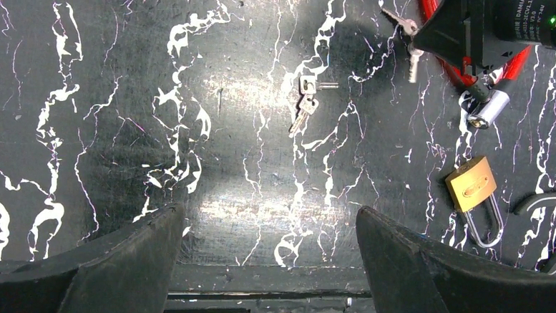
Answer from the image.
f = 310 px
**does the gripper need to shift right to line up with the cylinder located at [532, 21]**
yes

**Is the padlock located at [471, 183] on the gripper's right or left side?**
For the padlock located at [471, 183], it's right.

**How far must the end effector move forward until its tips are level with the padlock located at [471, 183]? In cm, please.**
Roughly 13.8 cm ahead of the tips.

